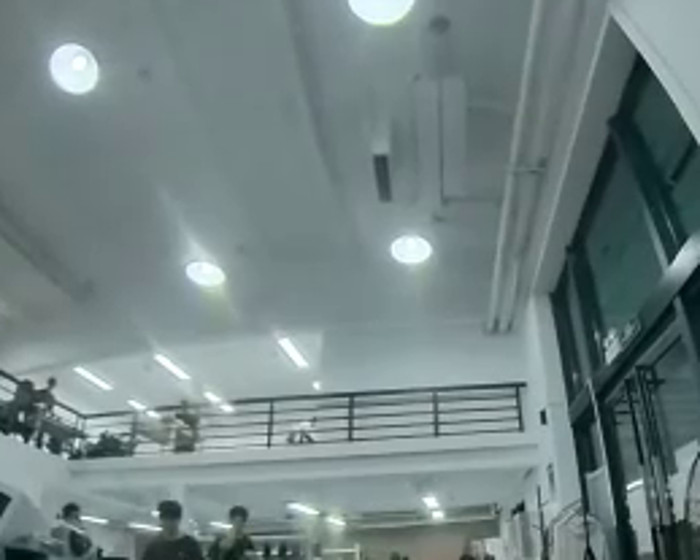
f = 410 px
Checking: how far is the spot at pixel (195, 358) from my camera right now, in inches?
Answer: 290.1
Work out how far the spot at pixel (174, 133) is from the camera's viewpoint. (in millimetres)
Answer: 4917
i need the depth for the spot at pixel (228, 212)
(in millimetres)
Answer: 5527
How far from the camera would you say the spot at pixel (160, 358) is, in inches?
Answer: 292.0
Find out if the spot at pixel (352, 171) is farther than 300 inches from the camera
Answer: nope
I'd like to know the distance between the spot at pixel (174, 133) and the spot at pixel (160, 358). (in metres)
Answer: 4.009
